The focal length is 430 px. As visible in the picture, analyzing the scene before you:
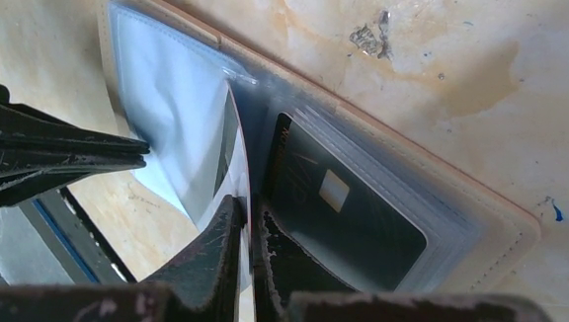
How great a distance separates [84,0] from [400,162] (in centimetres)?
15.0

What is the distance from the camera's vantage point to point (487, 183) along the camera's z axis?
0.348 ft

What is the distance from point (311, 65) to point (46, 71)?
0.187 meters

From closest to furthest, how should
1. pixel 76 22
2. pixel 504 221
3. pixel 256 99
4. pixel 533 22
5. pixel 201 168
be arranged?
pixel 533 22 < pixel 504 221 < pixel 256 99 < pixel 201 168 < pixel 76 22

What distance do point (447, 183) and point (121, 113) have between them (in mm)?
138

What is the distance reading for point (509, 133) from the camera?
3.81 inches

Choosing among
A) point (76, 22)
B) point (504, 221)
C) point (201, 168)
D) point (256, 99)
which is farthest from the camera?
point (76, 22)

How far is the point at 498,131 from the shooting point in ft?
0.322

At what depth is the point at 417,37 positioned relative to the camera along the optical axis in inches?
3.88

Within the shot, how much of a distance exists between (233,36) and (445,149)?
0.235 ft

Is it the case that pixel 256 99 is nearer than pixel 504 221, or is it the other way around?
pixel 504 221

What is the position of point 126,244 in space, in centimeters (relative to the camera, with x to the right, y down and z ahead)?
(-10.6, 5.6, 28.3)

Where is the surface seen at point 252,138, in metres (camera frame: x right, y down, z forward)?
(-0.010, -0.007, 0.135)

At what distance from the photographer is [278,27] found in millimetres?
121

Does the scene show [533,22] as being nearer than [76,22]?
Yes

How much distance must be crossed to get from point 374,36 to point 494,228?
54mm

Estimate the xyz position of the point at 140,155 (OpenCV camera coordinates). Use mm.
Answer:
(-64, -2, 186)

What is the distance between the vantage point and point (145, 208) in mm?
239

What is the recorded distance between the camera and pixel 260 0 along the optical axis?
0.394 feet

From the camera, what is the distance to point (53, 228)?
367mm

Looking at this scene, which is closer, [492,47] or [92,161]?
[492,47]

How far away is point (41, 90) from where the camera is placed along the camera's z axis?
0.829 feet

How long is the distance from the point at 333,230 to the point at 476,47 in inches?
2.47
